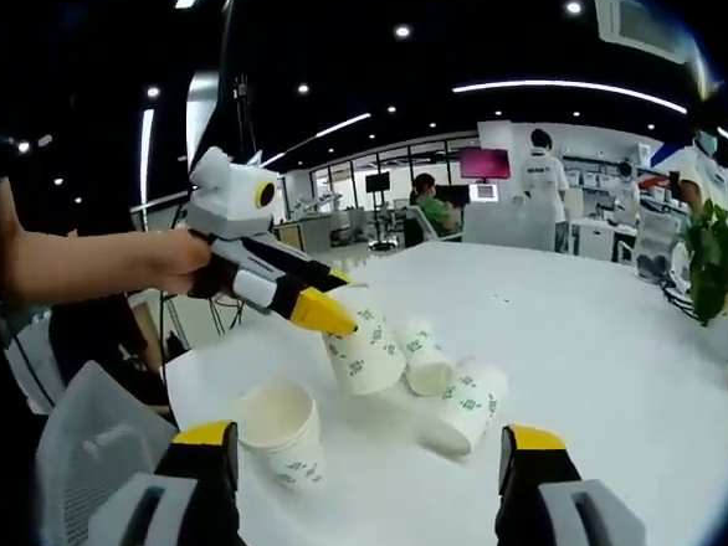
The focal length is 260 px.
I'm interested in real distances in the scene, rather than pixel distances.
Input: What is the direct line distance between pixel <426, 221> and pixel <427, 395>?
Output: 82.0 inches
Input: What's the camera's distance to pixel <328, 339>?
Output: 8.4 inches
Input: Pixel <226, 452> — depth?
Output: 2.7 inches
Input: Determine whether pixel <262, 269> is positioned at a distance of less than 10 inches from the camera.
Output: yes
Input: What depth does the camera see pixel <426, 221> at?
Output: 87.8 inches
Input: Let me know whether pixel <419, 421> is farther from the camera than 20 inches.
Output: no
